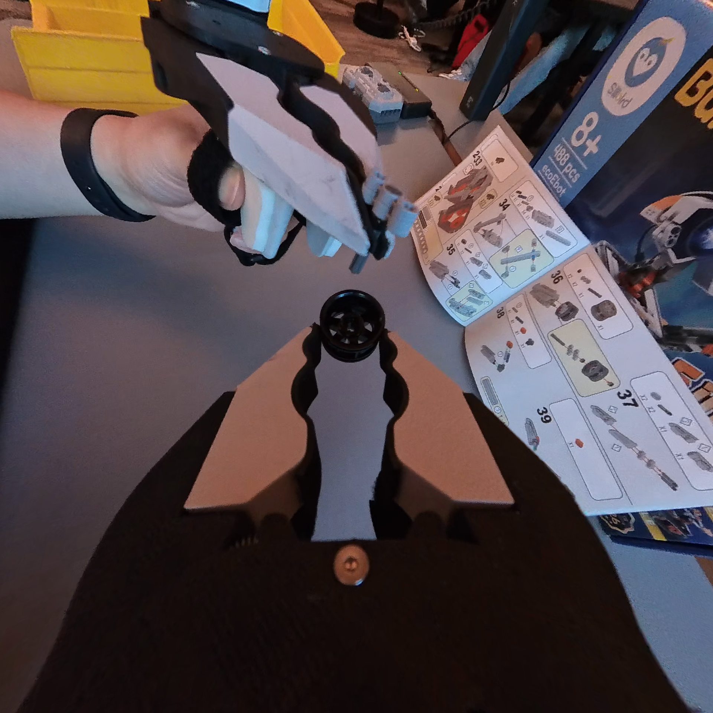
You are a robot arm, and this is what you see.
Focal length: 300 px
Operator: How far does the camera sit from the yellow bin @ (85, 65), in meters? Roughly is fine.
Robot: 0.26 m.
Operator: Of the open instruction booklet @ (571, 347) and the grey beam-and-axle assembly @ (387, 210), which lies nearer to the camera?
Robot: The grey beam-and-axle assembly.
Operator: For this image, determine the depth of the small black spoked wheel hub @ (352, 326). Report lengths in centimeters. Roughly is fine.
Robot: 14 cm.
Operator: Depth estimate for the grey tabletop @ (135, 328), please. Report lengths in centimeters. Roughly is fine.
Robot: 25 cm.
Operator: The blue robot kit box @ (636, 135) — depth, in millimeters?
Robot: 198 mm.
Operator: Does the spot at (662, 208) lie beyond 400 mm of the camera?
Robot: No.
